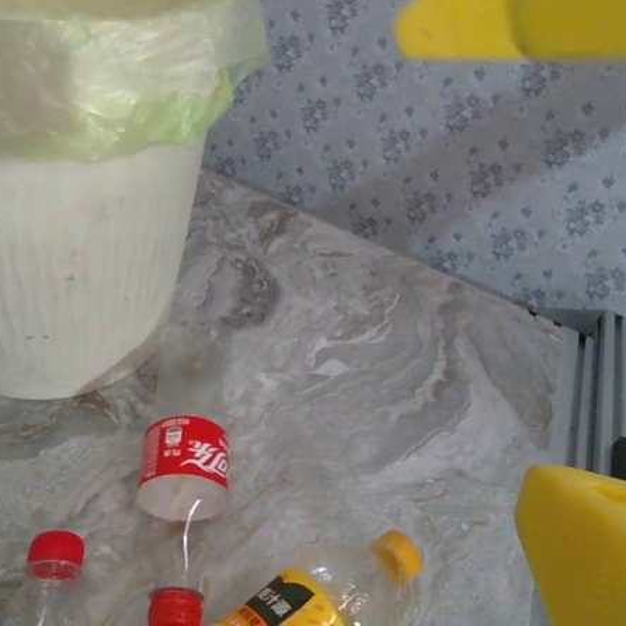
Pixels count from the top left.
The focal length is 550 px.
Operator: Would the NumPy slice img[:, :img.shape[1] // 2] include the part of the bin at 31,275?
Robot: yes
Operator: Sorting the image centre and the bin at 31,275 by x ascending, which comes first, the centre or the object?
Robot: the object
